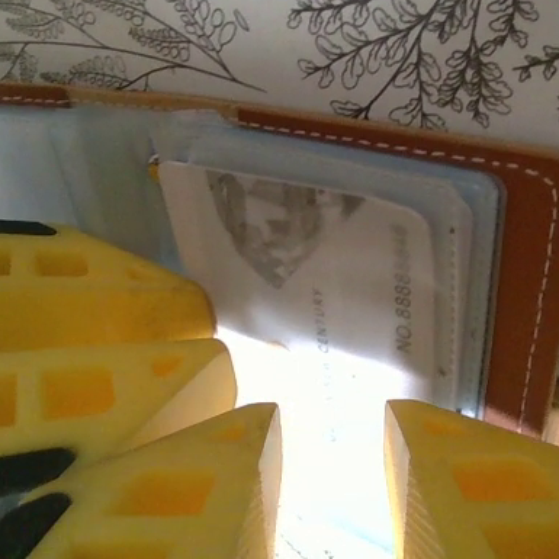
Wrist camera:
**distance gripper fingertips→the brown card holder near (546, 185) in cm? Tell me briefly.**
Right now, the brown card holder near (546, 185) is 5.1 cm from the gripper tips.

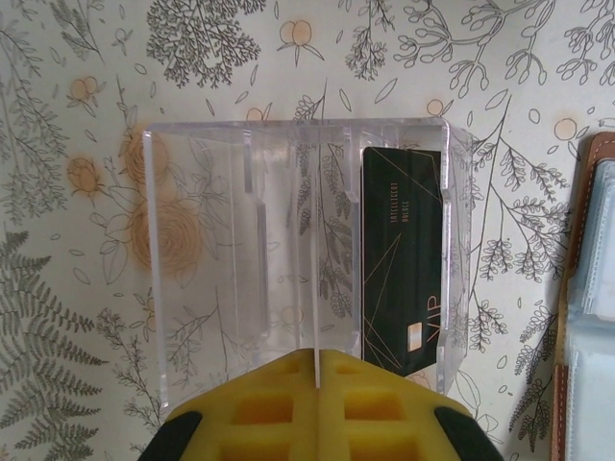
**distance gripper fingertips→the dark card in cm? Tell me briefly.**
Right now, the dark card is 7.3 cm from the gripper tips.

